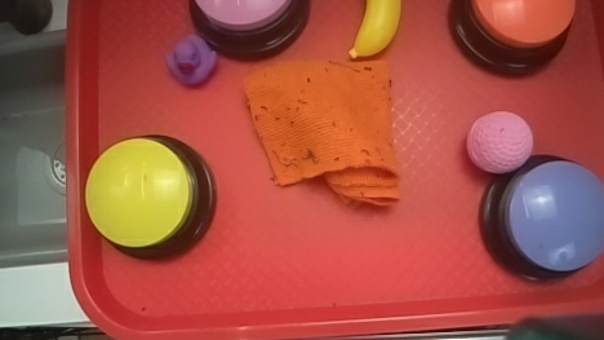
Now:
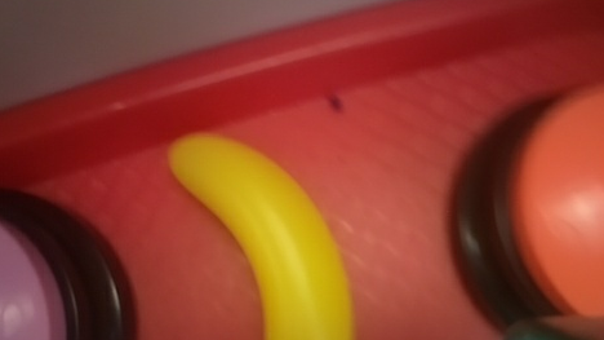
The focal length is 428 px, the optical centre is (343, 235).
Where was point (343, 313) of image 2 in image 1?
[397, 15]
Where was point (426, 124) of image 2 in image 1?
out of view
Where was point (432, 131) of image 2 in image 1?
out of view
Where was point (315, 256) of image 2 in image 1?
out of view
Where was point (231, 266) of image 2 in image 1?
[353, 1]
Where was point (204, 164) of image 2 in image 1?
out of view
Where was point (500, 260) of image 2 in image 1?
[465, 13]
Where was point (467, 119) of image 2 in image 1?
out of view
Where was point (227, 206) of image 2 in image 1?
out of view
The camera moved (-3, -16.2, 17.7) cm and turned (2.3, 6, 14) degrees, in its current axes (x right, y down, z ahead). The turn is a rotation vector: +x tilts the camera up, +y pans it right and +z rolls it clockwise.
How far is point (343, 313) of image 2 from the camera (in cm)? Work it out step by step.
In image 1: (397, 15)
Lens distortion: small
With the camera's turn undone = (397, 15) rotated by (-2.3, -6, -14) degrees = (300, 35)
Shift in y = 35 - 313 = -278 px
Pixels from centre = 35 - 235 = -200 px
Depth = (focal length * move down - pixels from centre * move ahead) / shift = (428 * (-16.2) - (-200) * 17.7) / (-278) = (-6933.6 - (-3540)) / (-278) = -3393.6 / (-278) = 12.2 cm
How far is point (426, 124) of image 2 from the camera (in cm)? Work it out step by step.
In image 1: out of view, so can't triangulate
Depth: about 14.7 cm
